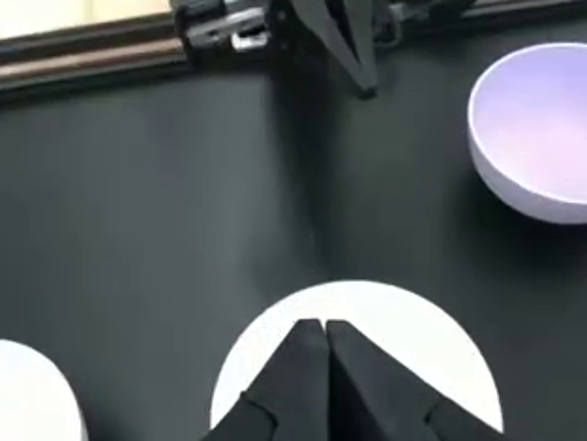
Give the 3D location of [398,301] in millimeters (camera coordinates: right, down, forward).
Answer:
(61, 47, 353)

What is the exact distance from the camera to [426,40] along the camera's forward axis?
612 millimetres

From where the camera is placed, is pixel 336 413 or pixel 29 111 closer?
pixel 336 413

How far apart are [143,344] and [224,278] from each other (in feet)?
0.265

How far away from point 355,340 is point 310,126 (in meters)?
0.480

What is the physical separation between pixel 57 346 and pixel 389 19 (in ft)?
1.112

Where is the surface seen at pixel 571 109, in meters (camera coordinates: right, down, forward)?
(0.223, -0.089, 0.500)

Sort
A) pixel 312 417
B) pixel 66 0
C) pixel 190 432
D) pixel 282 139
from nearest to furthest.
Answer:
1. pixel 312 417
2. pixel 190 432
3. pixel 282 139
4. pixel 66 0

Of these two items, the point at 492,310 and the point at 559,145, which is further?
the point at 559,145

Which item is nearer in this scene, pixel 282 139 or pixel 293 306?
pixel 293 306

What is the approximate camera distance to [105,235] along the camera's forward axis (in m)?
0.513

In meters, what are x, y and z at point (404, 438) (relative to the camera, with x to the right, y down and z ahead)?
(0.012, 0.023, 0.065)

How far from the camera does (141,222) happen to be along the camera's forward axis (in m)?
0.519

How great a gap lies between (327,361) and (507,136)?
455 millimetres

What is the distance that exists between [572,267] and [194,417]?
306 mm

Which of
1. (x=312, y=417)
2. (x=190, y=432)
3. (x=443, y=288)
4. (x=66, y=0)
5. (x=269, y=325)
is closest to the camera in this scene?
(x=312, y=417)

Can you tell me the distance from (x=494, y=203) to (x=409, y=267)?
0.304ft

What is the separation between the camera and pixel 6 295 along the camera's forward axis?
489mm

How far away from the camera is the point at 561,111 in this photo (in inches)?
19.73

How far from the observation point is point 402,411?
0.071 meters

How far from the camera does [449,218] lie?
500 mm

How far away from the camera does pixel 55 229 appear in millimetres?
520

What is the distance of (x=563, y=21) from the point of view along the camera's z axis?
24.13 inches
